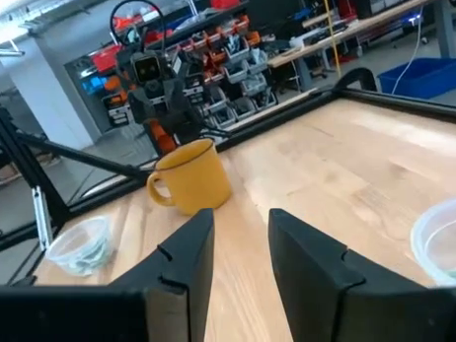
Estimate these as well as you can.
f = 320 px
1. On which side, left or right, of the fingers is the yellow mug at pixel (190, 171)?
left
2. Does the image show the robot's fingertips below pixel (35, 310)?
no
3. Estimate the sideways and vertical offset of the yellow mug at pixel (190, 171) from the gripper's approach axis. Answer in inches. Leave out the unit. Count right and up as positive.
-1.5, -4.6
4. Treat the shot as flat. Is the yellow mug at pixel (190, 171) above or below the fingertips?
above
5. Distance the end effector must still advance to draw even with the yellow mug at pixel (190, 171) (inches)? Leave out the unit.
13.9
